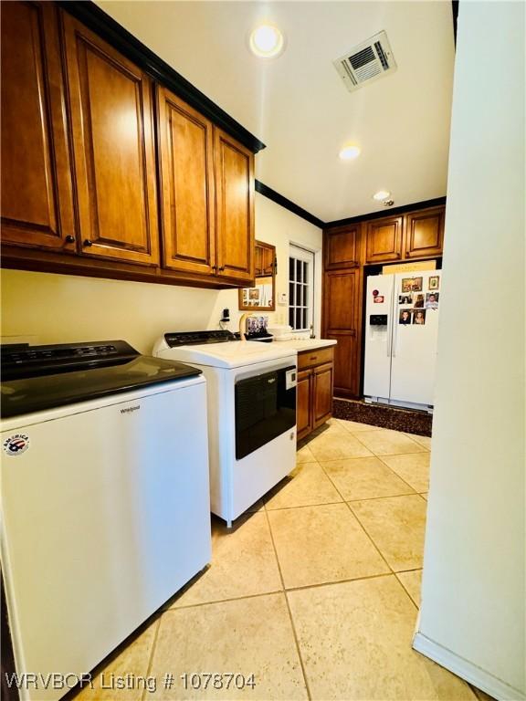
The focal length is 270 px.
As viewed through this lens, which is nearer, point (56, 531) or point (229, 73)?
point (56, 531)

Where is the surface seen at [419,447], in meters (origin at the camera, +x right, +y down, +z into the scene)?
(1.42, 0.88, 2.42)

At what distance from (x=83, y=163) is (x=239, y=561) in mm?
1957

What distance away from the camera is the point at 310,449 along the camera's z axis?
7.96 ft

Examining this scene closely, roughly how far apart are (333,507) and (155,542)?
1.12 meters

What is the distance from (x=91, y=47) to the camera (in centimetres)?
114

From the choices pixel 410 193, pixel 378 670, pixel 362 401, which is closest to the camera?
pixel 378 670

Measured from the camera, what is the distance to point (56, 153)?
105cm

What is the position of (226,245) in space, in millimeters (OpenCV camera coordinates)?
(-250, -730, 1850)

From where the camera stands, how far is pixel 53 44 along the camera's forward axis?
1028 mm

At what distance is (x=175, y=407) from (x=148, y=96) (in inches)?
61.0

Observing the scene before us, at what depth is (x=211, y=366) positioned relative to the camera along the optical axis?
4.62ft

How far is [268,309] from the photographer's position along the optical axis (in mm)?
2850

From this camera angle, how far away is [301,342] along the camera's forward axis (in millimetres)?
2578

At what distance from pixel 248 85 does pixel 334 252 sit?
8.36 feet

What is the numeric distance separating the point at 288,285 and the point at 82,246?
237 centimetres

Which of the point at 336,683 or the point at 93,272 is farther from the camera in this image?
the point at 93,272

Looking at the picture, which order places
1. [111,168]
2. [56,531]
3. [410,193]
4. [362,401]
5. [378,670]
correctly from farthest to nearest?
[362,401] → [410,193] → [111,168] → [378,670] → [56,531]

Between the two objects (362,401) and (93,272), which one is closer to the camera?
(93,272)

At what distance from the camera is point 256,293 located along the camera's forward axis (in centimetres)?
270

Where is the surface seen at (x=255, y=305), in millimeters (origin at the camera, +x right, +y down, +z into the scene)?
(-78, -453, 2680)

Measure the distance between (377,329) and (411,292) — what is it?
584 mm

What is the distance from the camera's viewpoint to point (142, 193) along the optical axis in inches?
53.1
